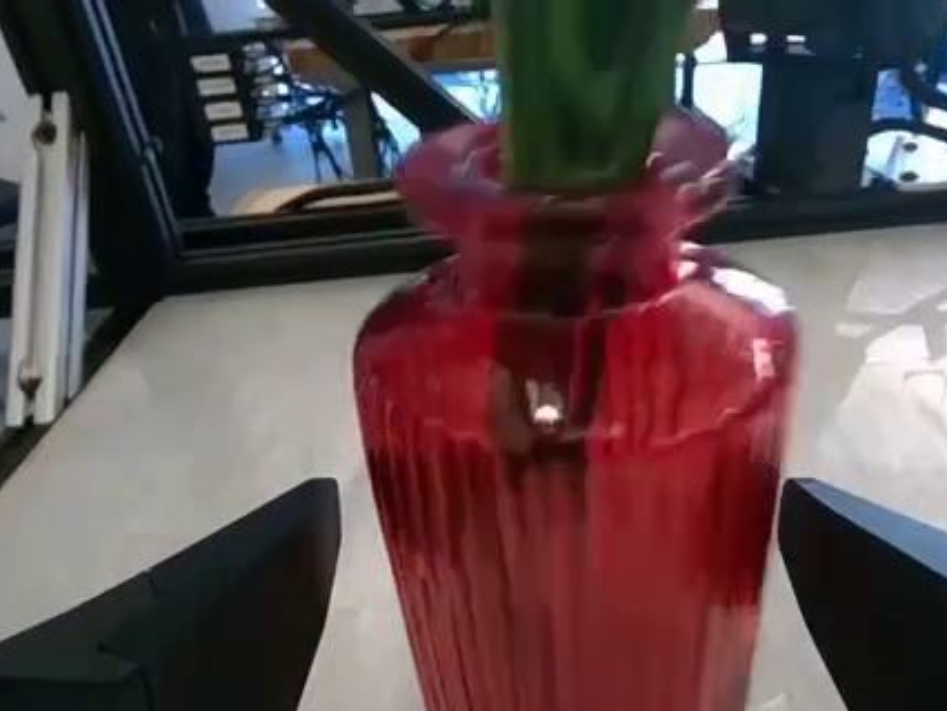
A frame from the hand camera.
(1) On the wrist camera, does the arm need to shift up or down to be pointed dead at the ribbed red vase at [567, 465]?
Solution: up
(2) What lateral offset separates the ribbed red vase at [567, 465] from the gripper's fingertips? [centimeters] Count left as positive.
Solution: 0.5
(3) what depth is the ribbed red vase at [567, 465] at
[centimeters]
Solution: 7.1
